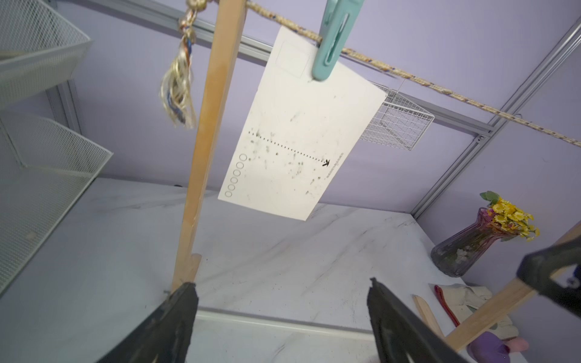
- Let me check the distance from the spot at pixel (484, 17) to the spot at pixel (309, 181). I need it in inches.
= 25.7
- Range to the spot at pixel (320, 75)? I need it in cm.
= 13.9
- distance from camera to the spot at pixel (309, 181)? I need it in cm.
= 19.5
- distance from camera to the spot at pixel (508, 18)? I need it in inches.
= 19.6
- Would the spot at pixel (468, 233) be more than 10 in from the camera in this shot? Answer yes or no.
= yes
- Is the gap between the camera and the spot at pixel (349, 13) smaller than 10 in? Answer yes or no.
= yes
